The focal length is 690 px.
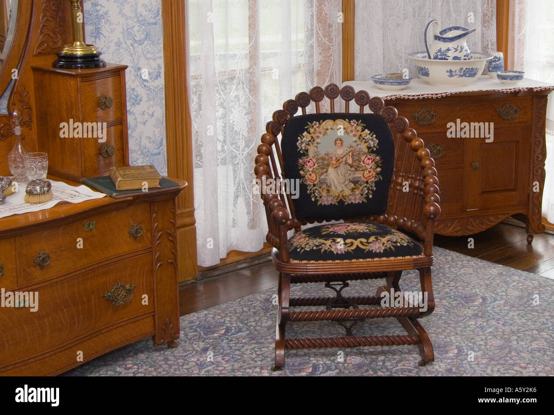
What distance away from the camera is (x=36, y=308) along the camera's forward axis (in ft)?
8.66

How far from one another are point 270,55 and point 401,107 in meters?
0.85

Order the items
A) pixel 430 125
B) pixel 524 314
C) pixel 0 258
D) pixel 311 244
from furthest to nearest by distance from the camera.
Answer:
1. pixel 430 125
2. pixel 524 314
3. pixel 311 244
4. pixel 0 258

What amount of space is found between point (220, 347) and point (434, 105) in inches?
79.9

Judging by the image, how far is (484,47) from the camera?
5038 mm

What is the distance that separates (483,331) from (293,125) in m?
1.37

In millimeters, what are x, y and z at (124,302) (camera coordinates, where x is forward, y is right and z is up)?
(2979, -652, -407)

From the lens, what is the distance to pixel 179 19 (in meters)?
3.70

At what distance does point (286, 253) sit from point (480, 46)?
2.85m

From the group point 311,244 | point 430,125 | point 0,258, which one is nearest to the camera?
point 0,258

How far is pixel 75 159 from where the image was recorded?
2950 millimetres

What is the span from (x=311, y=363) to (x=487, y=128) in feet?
7.03

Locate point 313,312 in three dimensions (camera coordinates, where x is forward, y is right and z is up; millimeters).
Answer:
(3090, 162, -467)

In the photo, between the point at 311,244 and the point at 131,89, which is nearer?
the point at 311,244

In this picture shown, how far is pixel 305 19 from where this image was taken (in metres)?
4.31

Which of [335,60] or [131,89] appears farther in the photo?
[335,60]

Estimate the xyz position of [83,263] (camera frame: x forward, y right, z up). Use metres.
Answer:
(2.78, -0.78, -0.22)

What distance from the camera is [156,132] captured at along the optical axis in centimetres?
374

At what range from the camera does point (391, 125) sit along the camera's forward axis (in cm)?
338

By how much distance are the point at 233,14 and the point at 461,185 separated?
71.0 inches

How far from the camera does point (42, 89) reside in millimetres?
2996

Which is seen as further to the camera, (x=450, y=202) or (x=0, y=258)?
(x=450, y=202)

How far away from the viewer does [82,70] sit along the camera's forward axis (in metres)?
2.86
